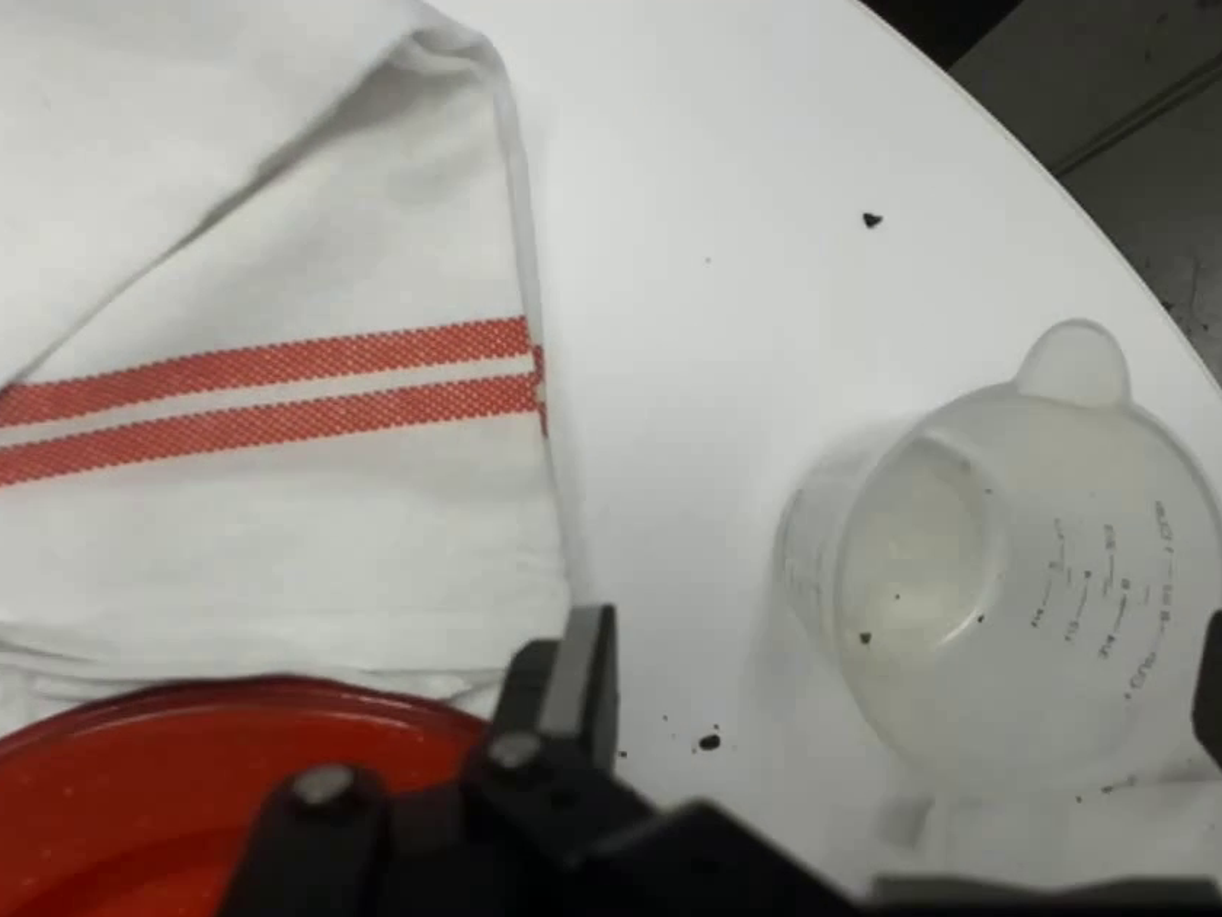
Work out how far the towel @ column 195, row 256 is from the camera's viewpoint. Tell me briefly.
Looking through the camera, the towel @ column 195, row 256 is about 10.1 inches away.
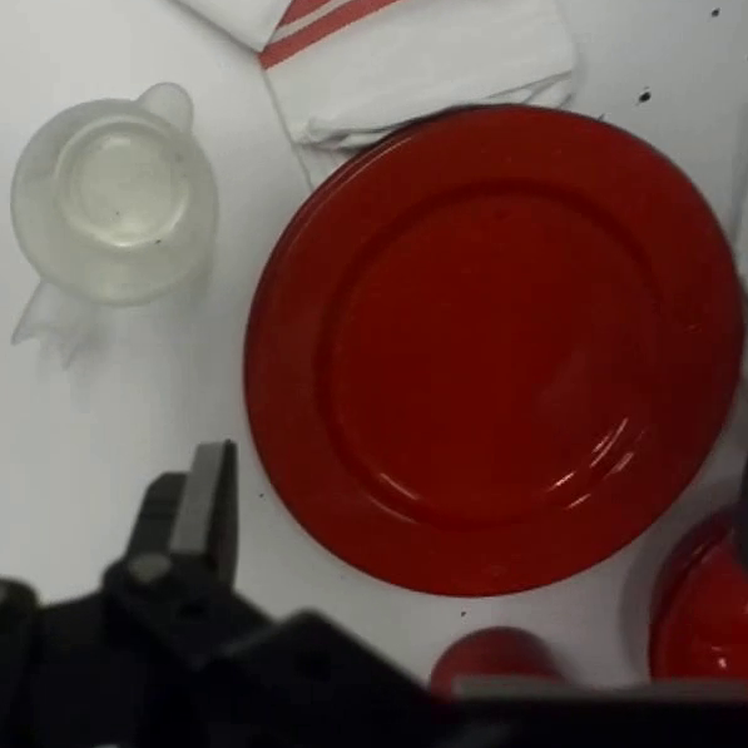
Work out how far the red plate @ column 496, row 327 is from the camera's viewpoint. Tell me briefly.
Looking through the camera, the red plate @ column 496, row 327 is about 18.5 inches away.
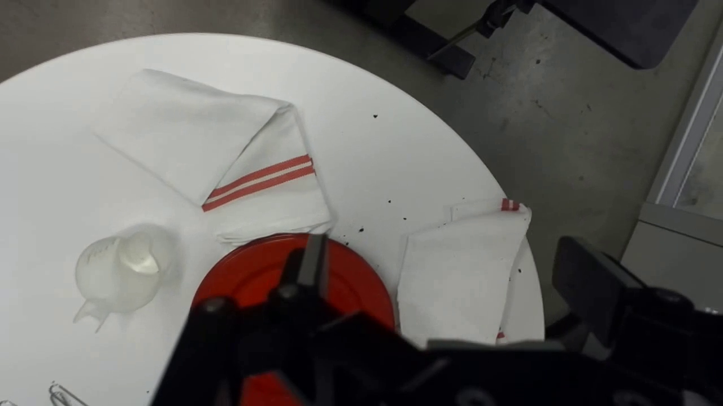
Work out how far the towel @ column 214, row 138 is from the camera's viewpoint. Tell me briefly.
Looking through the camera, the towel @ column 214, row 138 is about 19.0 inches away.
